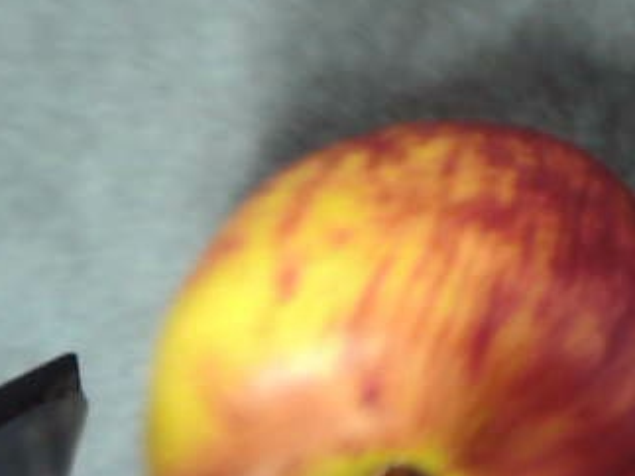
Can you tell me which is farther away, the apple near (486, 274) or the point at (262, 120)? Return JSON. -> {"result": "point at (262, 120)"}
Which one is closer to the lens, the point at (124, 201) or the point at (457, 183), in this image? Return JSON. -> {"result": "point at (457, 183)"}
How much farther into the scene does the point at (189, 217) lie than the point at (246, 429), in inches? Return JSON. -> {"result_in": 2.2}
